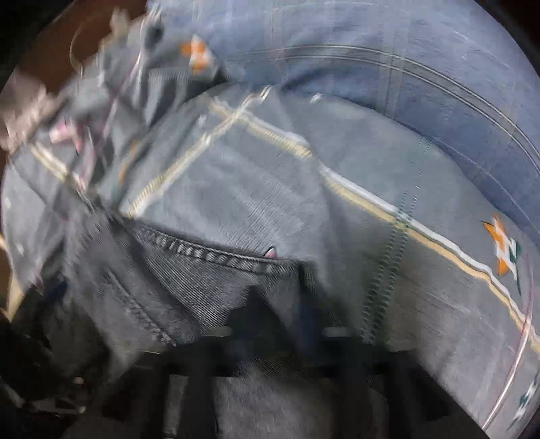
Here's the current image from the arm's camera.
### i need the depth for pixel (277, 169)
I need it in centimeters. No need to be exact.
Roughly 15 centimeters from the viewpoint.

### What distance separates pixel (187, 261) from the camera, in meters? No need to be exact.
It's 0.12 meters away.

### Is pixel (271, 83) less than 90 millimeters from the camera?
No

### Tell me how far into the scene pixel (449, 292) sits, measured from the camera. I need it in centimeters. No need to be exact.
Maybe 10 centimeters.

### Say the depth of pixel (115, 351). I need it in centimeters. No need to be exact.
About 10 centimeters.

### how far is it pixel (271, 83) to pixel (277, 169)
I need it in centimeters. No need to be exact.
16 centimeters

